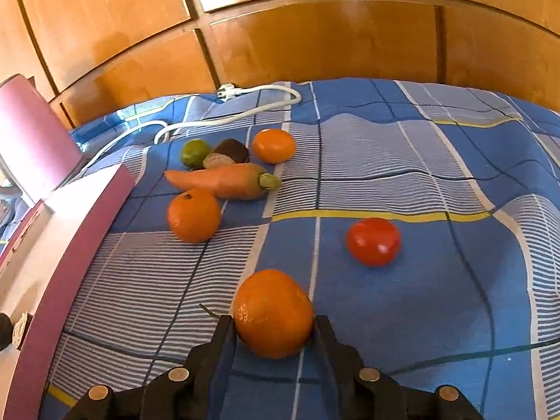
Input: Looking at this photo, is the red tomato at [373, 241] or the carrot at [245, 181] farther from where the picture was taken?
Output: the carrot
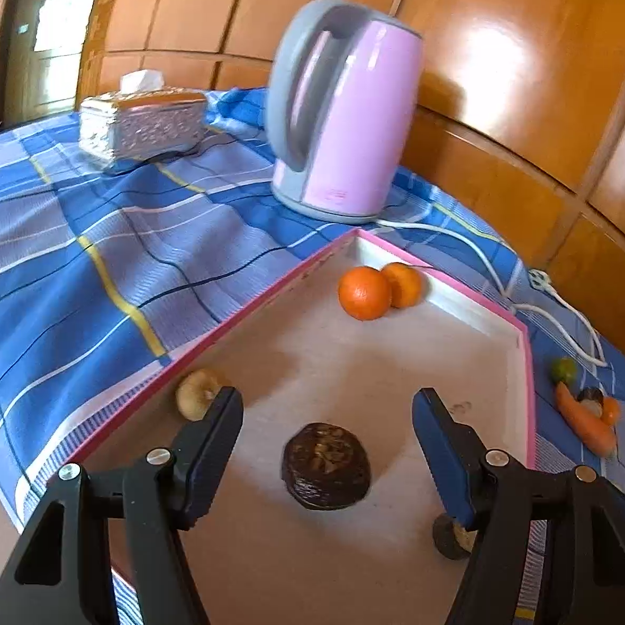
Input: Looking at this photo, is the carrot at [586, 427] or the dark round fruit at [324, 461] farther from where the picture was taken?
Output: the carrot
